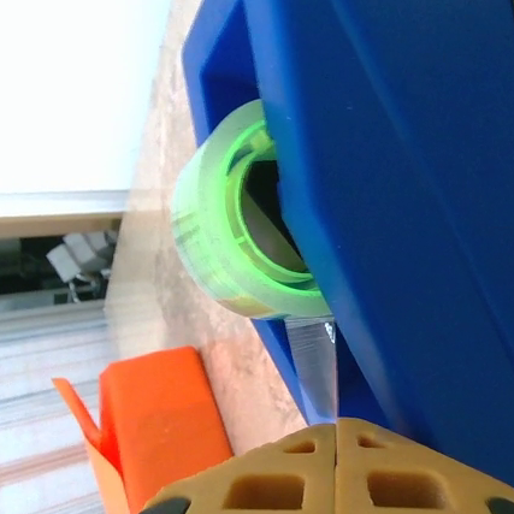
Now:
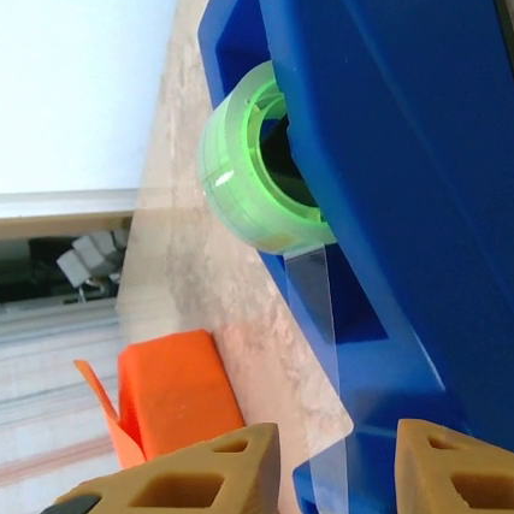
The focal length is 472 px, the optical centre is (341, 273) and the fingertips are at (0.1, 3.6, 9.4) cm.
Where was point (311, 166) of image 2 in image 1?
[304, 229]
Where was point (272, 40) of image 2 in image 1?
[263, 78]
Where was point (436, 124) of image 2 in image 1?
[451, 179]
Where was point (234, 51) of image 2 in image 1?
[221, 77]
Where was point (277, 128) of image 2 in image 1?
[267, 172]
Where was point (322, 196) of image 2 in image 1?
[315, 263]
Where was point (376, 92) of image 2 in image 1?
[383, 142]
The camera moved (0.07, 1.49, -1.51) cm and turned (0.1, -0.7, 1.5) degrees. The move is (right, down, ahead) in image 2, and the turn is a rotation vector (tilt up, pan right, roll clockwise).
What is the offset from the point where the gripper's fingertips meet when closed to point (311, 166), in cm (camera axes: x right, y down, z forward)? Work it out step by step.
Match in image 1: (304, 229)
Lens distortion: small
With the camera's turn undone = (304, 229) rotated by (-0.1, 0.7, -1.5) degrees = (309, 231)
Parallax in y = 231 − 166 = 65 px
Pixels from centre = 231 − 273 = -42 px
Depth = (focal length × move down − pixels from centre × move ahead) / parallax = (472 × 1.49 − (-42) × (-1.51)) / 65 = (703.28 − 63.42) / 65 = 639.86 / 65 = 9.8 cm
Right of the camera = (x − centre x) × depth / focal length = (311 − 341) × 9.8 / 472 = -0.6 cm
Down from the camera = (y − centre y) × depth / focal length = (166 − 273) × 9.8 / 472 = -2.2 cm
Offset = (right, down, depth) − fingertips = (-0.6, -2.2, 9.8) − (0.1, 3.6, 9.4) = (-0.7, -5.8, 0.4) cm
Between the fingers? no
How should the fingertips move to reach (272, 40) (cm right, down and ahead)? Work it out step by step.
Match in image 1: (263, 78)
Lens distortion: small
With the camera's turn undone = (263, 78) rotated by (-0.1, 0.7, -1.5) degrees = (264, 81)
Parallax in y = 81 − 40 = 41 px
Pixels from centre = 81 − 273 = -192 px
Depth = (focal length × move down − pixels from centre × move ahead) / parallax = (472 × 1.49 − (-192) × (-1.51)) / 41 = (703.28 − 289.92) / 41 = 413.36 / 41 = 10.1 cm
Right of the camera = (x − centre x) × depth / focal length = (272 − 341) × 10.1 / 472 = -1.5 cm
Down from the camera = (y − centre y) × depth / focal length = (40 − 273) × 10.1 / 472 = -5.0 cm
Offset = (right, down, depth) − fingertips = (-1.5, -5.0, 10.1) − (0.1, 3.6, 9.4) = (-1.6, -8.6, 0.7) cm
Between the fingers? no
